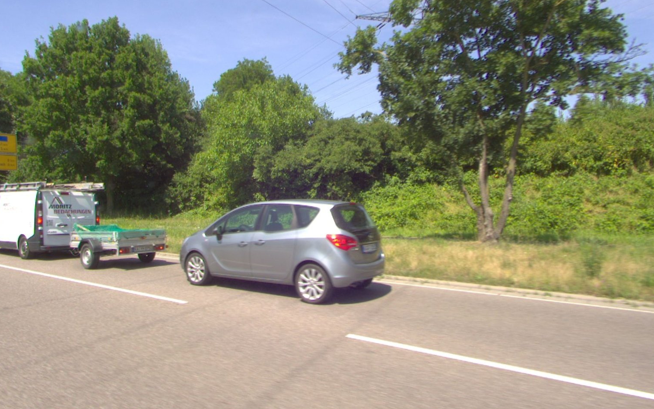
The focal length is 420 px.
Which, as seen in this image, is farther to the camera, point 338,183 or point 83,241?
point 338,183

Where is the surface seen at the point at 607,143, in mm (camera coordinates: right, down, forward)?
(11777, -2460, 18919)

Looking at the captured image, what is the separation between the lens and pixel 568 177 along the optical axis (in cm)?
1986

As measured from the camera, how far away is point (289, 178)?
21.6 m

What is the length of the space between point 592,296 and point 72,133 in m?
30.3

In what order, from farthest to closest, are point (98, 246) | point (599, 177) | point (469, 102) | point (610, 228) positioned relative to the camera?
1. point (599, 177)
2. point (610, 228)
3. point (469, 102)
4. point (98, 246)

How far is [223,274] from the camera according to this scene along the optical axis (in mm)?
7595

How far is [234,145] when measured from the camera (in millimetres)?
22346

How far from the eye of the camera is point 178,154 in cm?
2971

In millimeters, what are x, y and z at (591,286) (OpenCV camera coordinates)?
(4477, 1340, 7606)

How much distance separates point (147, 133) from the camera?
34074 mm

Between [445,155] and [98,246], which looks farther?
[445,155]

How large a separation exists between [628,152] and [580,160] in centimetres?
167

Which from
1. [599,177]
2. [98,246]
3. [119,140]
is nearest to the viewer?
[98,246]

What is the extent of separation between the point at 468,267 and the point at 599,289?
2.27 m

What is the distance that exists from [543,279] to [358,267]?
374 cm

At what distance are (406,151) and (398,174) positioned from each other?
1462 mm

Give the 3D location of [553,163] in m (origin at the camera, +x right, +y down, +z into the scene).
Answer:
(10.19, -1.79, 20.06)

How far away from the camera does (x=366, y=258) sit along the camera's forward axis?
6.89 m

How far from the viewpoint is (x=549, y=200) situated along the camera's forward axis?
57.6 feet

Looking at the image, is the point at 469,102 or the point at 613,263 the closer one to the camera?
the point at 613,263

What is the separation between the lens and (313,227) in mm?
6705

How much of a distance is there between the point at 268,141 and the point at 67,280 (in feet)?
50.0
